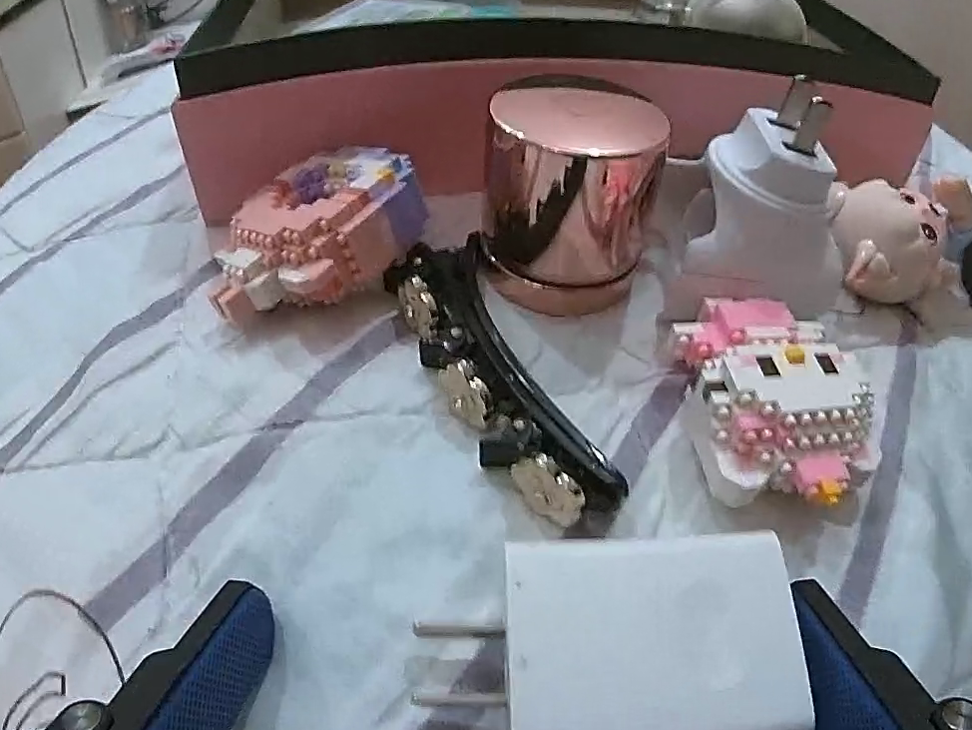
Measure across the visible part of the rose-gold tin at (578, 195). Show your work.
Actual size: about 4.1 cm
Endpoints: (486, 192), (652, 199)
Apparent size = sqrt((652 - 486)^2 + (199 - 192)^2) = 166 px
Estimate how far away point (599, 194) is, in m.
0.135
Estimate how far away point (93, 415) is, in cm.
12.8
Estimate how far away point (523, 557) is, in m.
0.097
